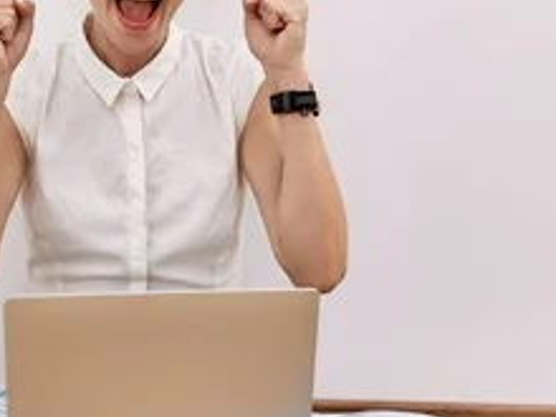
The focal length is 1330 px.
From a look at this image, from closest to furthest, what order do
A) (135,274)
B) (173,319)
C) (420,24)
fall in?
1. (173,319)
2. (135,274)
3. (420,24)

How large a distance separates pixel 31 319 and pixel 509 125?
0.99 metres

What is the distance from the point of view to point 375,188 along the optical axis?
2.11 meters

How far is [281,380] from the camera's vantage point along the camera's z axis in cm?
146

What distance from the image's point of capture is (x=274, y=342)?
1430mm

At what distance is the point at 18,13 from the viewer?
1.59 m

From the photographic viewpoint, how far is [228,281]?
174 cm

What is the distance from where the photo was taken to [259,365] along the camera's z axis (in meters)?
1.44

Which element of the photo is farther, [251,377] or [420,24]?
[420,24]

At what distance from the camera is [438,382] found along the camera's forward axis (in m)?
2.18

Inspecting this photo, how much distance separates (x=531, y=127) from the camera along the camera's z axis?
2115mm

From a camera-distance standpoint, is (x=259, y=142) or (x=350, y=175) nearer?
(x=259, y=142)

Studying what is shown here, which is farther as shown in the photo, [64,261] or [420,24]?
[420,24]

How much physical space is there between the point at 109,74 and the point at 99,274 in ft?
0.84

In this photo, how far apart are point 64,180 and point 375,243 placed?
0.62 m

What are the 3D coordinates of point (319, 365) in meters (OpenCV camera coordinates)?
(0.07, 0.25, 2.16)

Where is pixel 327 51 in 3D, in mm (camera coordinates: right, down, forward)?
(73, -239, 2067)

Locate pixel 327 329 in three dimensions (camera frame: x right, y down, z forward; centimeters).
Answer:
(8, 19, 215)

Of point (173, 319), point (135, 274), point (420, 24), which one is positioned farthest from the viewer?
point (420, 24)

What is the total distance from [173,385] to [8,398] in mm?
180

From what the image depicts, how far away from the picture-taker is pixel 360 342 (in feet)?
7.06

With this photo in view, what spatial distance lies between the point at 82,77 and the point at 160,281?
0.93 ft

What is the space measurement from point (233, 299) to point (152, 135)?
14.7 inches
